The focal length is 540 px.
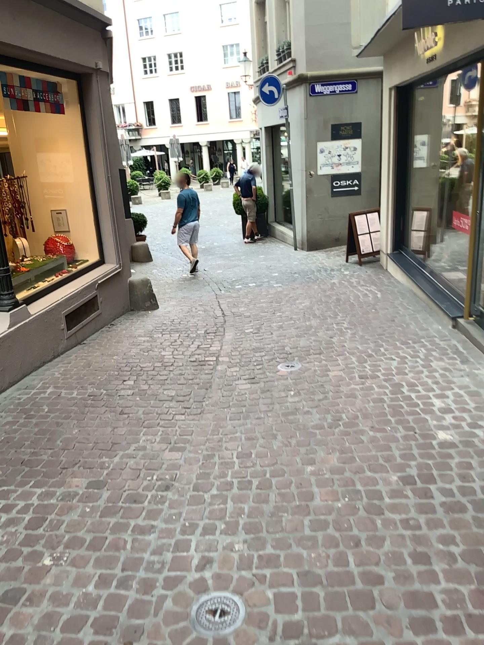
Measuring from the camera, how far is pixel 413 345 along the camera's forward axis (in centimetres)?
472

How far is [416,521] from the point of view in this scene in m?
2.40

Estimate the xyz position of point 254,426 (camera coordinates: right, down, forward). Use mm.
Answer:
(89, 721, 3498)

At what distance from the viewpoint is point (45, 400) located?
13.2 ft

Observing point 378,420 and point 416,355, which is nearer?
point 378,420

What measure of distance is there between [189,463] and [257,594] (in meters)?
1.09

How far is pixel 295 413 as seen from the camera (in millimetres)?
3639

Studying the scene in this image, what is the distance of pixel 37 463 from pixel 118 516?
2.61ft

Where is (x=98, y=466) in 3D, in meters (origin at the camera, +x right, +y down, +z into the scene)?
(-0.81, 0.86, 3.06)

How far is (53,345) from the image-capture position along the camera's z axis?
4.85 m

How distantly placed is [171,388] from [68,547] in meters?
1.91

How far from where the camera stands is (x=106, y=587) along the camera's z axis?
7.03 feet

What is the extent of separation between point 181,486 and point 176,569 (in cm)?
63

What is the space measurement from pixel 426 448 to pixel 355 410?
0.64 metres

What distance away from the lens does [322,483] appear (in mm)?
2752

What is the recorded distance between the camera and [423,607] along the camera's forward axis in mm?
1932

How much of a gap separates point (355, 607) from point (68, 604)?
109 cm

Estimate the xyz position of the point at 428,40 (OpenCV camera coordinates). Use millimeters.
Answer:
(1083, -1589, 3096)

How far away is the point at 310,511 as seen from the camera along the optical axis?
2527 mm
